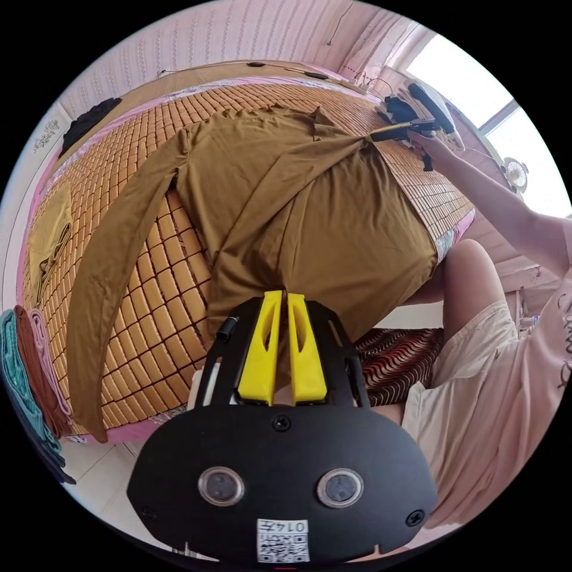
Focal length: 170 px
Operator: Depth to point (426, 381), please.
Robot: The depth is 24.2 cm.
Operator: Let me know the depth of point (210, 308).
Robot: I'd estimate 17.7 cm.
Operator: Camera distance of point (290, 275)?
Robot: Roughly 20.0 cm from the viewpoint.
